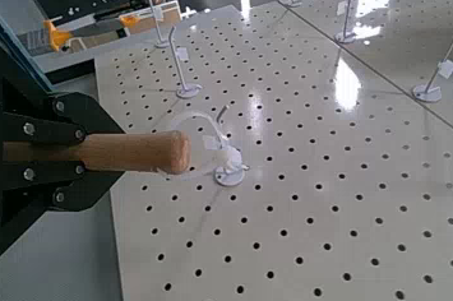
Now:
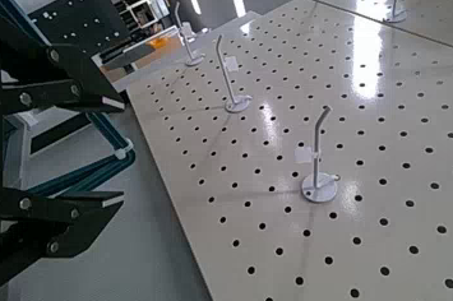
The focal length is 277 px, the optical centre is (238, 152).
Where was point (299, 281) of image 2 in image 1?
[189, 244]
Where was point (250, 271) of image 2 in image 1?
[154, 231]
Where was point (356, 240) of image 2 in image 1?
[244, 219]
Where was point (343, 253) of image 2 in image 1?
[230, 228]
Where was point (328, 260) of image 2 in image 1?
[217, 232]
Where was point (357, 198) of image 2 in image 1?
[257, 187]
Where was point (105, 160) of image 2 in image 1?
moved
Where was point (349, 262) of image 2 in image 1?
[232, 235]
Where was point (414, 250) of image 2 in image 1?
[283, 233]
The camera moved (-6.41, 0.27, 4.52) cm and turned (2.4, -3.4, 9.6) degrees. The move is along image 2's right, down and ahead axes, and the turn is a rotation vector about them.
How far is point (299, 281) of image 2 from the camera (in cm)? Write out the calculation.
Match in image 1: (189, 244)
Lens distortion: small
Without the rotation = (189, 244) rotated by (-2.4, 3.4, -9.6) degrees = (222, 262)
Shift in x = 222 - 299 = -77 px
Pixels from centre = 222 - 238 = -16 px
Depth = (focal length · move right - pixels from centre · move ahead) / shift = (277 · (-6.41) - (-16) · 4.52) / (-77) = (-1775.57 - (-72.32)) / (-77) = -1703.25 / (-77) = 22.1 cm
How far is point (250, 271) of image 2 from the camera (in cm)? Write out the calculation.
Match in image 1: (154, 231)
Lens distortion: small
Without the rotation = (154, 231) rotated by (-2.4, 3.4, -9.6) degrees = (186, 254)
Shift in x = 186 - 250 = -64 px
Pixels from centre = 186 - 238 = -52 px
Depth = (focal length · move right - pixels from centre · move ahead) / shift = (277 · (-6.41) - (-52) · 4.52) / (-64) = (-1775.57 - (-235.04)) / (-64) = -1540.53 / (-64) = 24.1 cm
